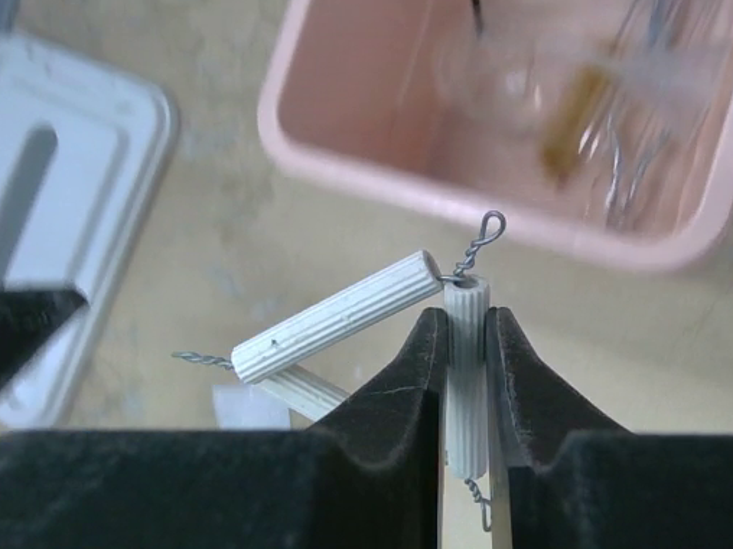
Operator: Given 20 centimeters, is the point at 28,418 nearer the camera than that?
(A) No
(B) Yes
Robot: (A) No
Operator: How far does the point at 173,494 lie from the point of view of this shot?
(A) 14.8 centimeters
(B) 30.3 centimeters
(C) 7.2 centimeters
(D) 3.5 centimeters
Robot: (D) 3.5 centimeters
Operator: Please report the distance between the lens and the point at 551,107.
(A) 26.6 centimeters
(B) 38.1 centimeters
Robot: (B) 38.1 centimeters
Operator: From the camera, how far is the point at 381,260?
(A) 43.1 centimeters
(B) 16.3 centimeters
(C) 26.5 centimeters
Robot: (A) 43.1 centimeters
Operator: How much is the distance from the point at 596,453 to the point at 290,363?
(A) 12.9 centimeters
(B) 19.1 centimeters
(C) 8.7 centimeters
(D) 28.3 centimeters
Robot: (A) 12.9 centimeters
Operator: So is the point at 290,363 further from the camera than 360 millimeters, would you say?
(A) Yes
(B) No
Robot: (B) No
